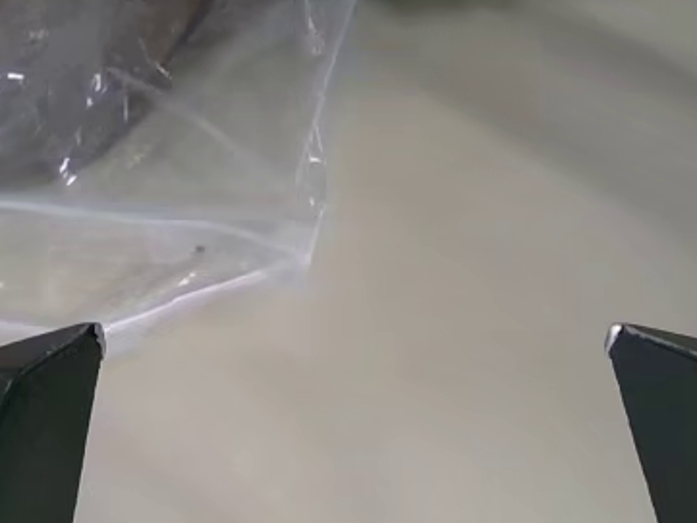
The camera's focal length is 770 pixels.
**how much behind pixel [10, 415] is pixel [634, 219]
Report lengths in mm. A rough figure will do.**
Around 192 mm

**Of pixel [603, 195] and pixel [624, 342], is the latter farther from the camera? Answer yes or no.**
No

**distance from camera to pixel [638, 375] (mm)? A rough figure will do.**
Around 100 mm

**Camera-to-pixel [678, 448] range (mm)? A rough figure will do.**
Around 88 mm

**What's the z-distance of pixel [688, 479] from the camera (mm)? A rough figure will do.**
Around 85 mm

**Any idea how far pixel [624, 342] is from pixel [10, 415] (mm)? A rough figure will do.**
Around 77 mm

